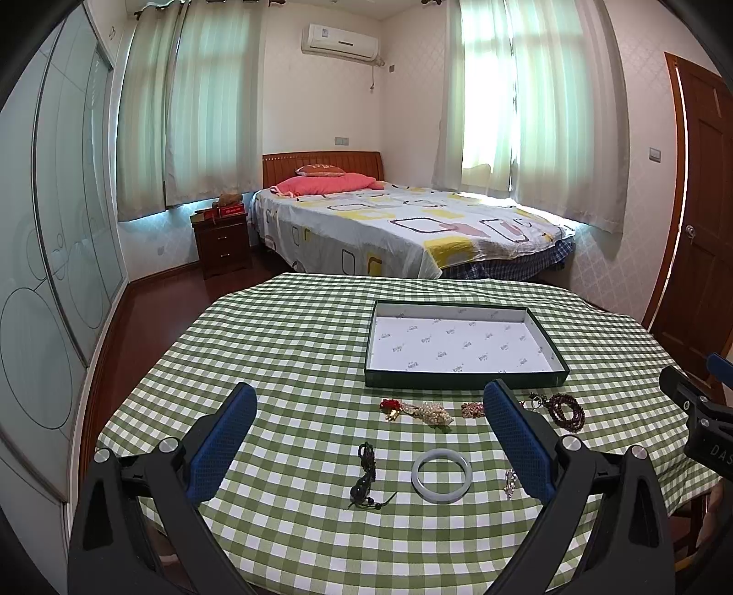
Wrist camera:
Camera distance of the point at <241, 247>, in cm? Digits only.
212.5
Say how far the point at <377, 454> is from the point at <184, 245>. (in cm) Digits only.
258.1
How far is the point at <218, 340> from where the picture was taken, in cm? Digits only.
49.4
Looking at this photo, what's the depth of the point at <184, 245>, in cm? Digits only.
210.5
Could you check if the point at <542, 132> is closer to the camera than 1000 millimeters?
No
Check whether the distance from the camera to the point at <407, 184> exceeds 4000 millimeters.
No
